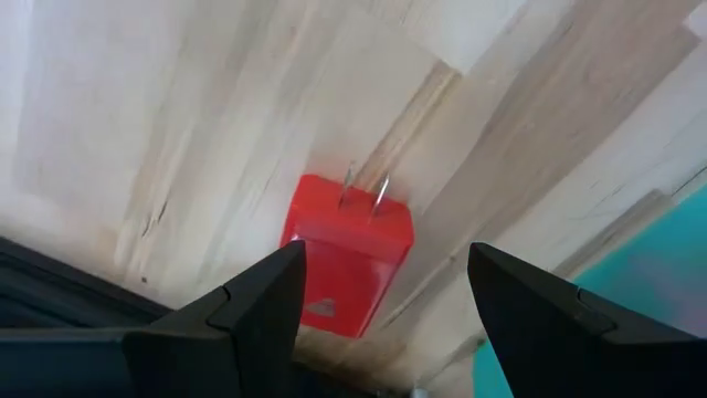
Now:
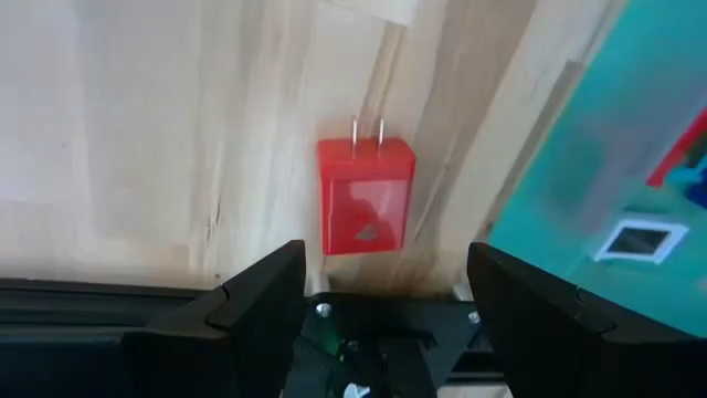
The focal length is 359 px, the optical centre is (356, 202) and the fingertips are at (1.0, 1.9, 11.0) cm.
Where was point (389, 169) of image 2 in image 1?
[377, 239]
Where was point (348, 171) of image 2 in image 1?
[325, 224]
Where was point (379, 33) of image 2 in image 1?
[424, 69]
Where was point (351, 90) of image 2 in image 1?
[365, 127]
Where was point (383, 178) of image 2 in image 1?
[365, 249]
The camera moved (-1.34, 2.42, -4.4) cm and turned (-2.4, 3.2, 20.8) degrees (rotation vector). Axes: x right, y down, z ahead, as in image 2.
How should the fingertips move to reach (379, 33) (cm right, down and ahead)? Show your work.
In image 1: (424, 69)
Lens distortion: small
Without the rotation = (424, 69) rotated by (2.4, -3.2, -20.8) degrees = (350, 40)
Parallax in x = 350 − 379 = -29 px
Pixels from centre = 350 − 356 = -6 px
Depth = (focal length × move right − pixels from centre × move ahead) / parallax = (359 × (-1.34) − (-6) × (-4.4)) / (-29) = (-481.06 − 26.4) / (-29) = -507.46 / (-29) = 17.5 cm
Right of the camera = (x − centre x) × depth / focal length = (379 − 356) × 17.5 / 359 = 1.1 cm
Down from the camera = (y − centre y) × depth / focal length = (33 − 202) × 17.5 / 359 = -8.2 cm
From the fingertips = (right, down, depth) − fingertips = (1.1, -8.2, 17.5) − (1.0, 1.9, 11.0) = (0.1, -10.1, 6.5) cm
Between the fingers? no
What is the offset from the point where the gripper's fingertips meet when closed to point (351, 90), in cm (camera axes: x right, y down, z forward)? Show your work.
In image 1: (365, 127)
Lens distortion: small
Without the rotation = (365, 127) rotated by (2.4, -3.2, -20.8) degrees = (315, 117)
Parallax in x = 315 − 351 = -36 px
Pixels from centre = 315 − 356 = -41 px
Depth = (focal length × move right − pixels from centre × move ahead) / parallax = (359 × (-1.34) − (-41) × (-4.4)) / (-36) = (-481.06 − 180.4) / (-36) = -661.46 / (-36) = 18.4 cm
Right of the camera = (x − centre x) × depth / focal length = (351 − 356) × 18.4 / 359 = -0.3 cm
Down from the camera = (y − centre y) × depth / focal length = (90 − 202) × 18.4 / 359 = -5.7 cm
From the fingertips = (right, down, depth) − fingertips = (-0.3, -5.7, 18.4) − (1.0, 1.9, 11.0) = (-1.3, -7.6, 7.4) cm
Between the fingers? no
